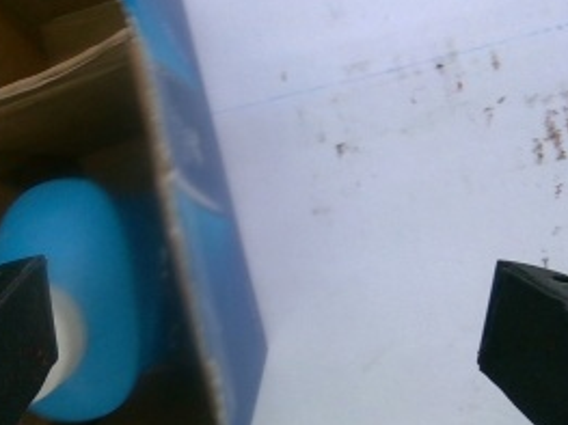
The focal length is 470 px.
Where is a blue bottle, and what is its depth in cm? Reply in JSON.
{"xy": [91, 231], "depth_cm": 16.0}
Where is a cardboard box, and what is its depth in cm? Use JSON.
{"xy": [24, 89], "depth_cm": 15.1}
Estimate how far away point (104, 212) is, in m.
0.17
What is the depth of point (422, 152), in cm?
29.1
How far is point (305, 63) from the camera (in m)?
0.29
